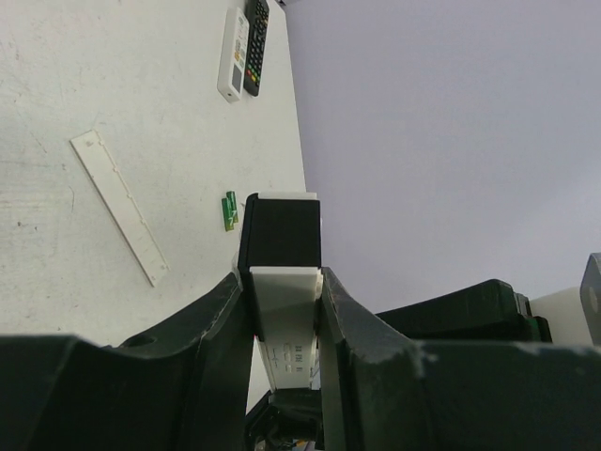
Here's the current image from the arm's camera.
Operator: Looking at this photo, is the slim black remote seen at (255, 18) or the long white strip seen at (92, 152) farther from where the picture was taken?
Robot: slim black remote
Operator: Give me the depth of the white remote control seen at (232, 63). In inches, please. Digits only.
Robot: 20.2
